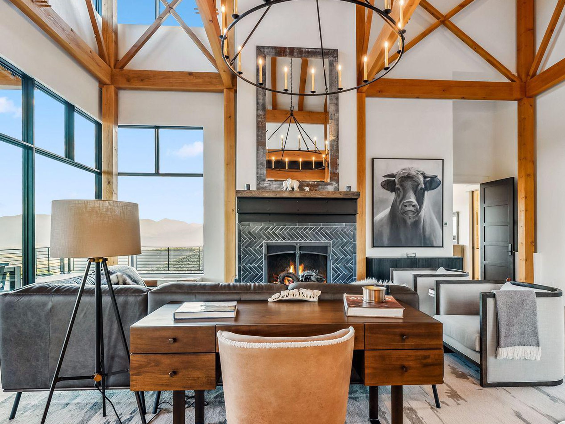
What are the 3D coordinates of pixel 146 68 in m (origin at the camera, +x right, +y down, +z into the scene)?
(-2.33, -2.48, 6.78)

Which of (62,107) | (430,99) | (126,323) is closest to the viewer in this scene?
(126,323)

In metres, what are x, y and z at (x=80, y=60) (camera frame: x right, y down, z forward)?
(-2.86, -2.17, 5.64)

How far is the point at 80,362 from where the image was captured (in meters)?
2.54

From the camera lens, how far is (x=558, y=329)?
2807 millimetres

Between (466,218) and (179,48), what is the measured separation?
7.59 m

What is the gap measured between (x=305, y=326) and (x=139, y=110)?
6.09 meters

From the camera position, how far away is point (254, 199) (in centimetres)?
601

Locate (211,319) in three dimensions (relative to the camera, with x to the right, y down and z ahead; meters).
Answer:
(-0.34, 0.52, 1.93)

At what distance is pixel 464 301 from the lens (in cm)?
352

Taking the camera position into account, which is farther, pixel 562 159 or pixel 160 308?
pixel 562 159

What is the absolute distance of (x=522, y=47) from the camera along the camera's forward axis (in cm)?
661

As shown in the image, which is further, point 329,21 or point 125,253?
point 329,21

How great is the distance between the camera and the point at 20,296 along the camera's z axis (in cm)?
251

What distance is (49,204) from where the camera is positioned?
5312 mm

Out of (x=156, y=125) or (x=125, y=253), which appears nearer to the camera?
(x=125, y=253)

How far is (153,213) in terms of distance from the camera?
700cm

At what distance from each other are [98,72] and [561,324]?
21.9 ft

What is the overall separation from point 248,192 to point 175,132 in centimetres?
210

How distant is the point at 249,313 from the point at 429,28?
21.3 feet

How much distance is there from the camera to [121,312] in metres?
2.57

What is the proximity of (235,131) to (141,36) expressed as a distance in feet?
7.70

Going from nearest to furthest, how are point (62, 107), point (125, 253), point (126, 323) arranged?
1. point (125, 253)
2. point (126, 323)
3. point (62, 107)
